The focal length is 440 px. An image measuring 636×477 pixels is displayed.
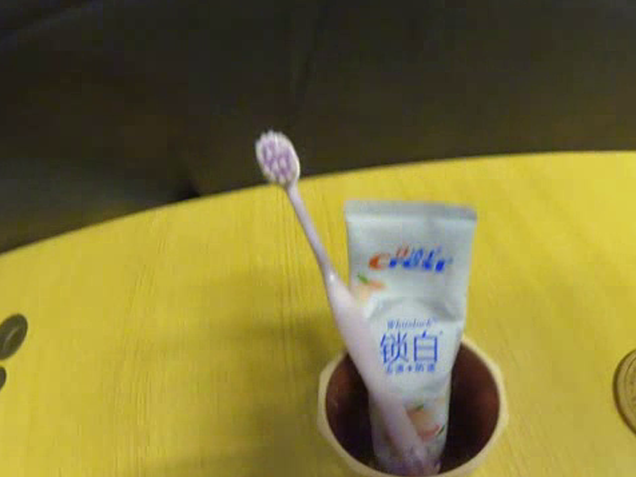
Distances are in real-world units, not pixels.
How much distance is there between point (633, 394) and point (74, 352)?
1.404ft

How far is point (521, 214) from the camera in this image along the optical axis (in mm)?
362

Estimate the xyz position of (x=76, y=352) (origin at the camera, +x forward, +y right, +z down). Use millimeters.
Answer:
(305, -207, 93)

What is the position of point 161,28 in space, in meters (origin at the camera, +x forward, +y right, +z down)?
(0.240, -0.112, -0.160)

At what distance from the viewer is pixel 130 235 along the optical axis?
40.6 centimetres

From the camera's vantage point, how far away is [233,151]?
14.07 inches

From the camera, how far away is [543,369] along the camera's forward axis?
0.240m

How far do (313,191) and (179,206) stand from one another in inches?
5.50

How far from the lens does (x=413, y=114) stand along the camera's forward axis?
34.1cm

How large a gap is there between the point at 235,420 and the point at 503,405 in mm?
174

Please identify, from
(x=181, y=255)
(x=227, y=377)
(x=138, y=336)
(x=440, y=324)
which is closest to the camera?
(x=440, y=324)

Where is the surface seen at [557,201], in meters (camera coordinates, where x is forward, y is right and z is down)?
(0.372, 0.231, -0.050)

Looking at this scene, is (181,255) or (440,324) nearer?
(440,324)

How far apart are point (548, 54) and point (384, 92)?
0.141 meters

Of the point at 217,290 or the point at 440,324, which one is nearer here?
the point at 440,324

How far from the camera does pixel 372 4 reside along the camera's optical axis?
24.8 cm

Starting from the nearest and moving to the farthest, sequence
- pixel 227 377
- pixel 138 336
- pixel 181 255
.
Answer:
pixel 227 377 → pixel 138 336 → pixel 181 255

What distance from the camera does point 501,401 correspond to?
0.462 feet

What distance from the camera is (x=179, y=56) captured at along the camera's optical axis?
26.3 cm

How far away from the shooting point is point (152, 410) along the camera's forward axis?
257 mm

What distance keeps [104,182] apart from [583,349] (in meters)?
0.422

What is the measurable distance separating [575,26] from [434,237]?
27.7 cm

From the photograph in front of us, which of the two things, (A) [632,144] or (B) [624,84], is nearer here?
(B) [624,84]
